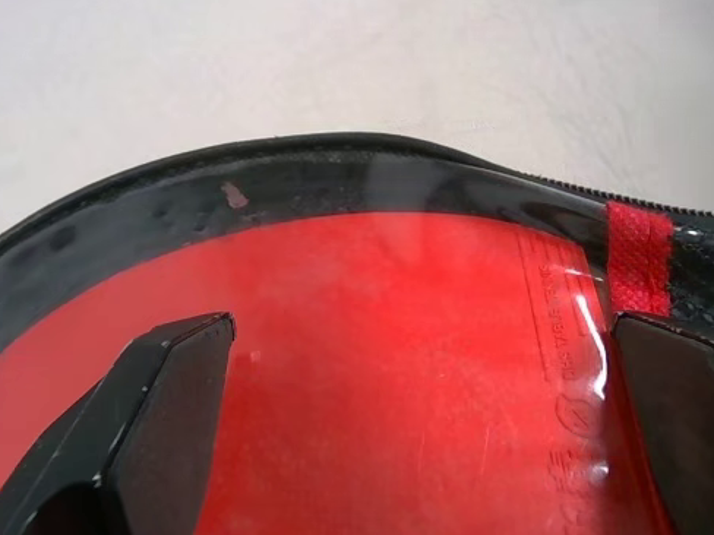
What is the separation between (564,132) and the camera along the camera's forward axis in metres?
0.17

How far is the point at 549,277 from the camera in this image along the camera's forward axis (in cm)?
11.0

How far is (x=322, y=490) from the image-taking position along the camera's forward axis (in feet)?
0.32

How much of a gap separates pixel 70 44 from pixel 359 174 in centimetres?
18.2

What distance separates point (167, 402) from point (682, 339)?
0.236 feet

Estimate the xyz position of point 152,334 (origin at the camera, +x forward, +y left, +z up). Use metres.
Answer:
(0.086, 0.030, -0.010)

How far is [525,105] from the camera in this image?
7.03 inches

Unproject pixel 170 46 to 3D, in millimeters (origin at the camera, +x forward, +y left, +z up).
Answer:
(235, 74, 88)

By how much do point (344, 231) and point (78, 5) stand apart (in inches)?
8.67

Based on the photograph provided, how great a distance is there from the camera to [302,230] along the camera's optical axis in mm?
126

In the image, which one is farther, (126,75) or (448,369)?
(126,75)

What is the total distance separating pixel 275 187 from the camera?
5.25 inches

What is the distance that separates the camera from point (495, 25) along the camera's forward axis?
0.21 metres

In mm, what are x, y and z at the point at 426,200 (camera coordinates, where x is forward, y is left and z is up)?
(127, -15, 14)

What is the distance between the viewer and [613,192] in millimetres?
152

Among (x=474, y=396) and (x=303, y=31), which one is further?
(x=303, y=31)

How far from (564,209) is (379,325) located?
0.04 meters

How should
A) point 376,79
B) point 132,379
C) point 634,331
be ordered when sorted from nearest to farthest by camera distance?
point 132,379 → point 634,331 → point 376,79

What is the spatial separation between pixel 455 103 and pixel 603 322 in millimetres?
103

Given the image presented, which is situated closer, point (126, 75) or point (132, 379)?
point (132, 379)

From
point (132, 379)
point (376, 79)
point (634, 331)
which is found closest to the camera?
point (132, 379)

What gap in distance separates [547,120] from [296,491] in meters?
0.13

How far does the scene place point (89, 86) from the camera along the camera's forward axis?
22.5 cm
